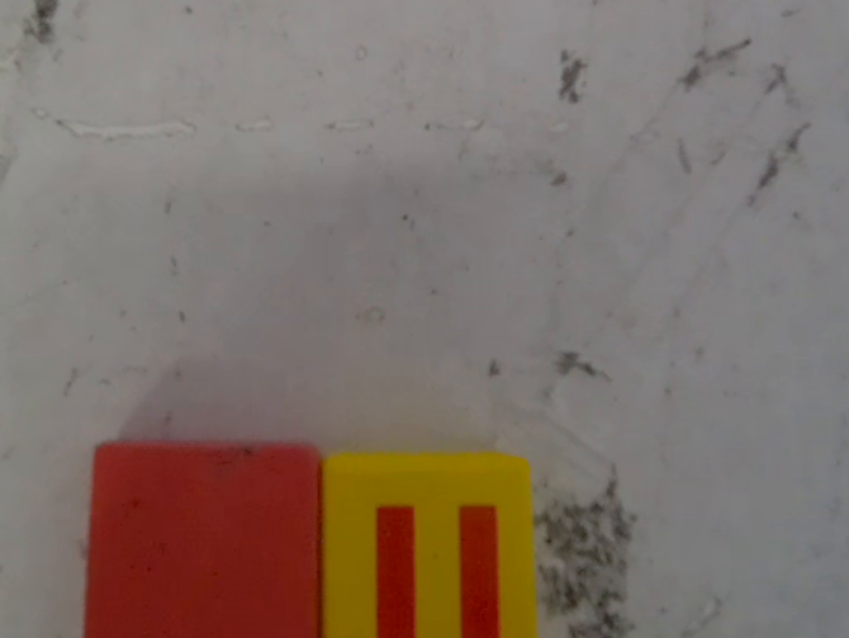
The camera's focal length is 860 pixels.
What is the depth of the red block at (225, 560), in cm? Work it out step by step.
Physical span ≈ 2.9 cm
Opposite edges: (87, 558), (319, 563)
Apparent span = √((319 - 87)² + (563 - 558)²) = 232 px
Distance = focal length × physical span / apparent span = 860 × 2.9 / 232 = 10.8 cm
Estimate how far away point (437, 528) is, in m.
0.112
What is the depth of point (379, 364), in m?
0.129
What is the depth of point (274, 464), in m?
0.112
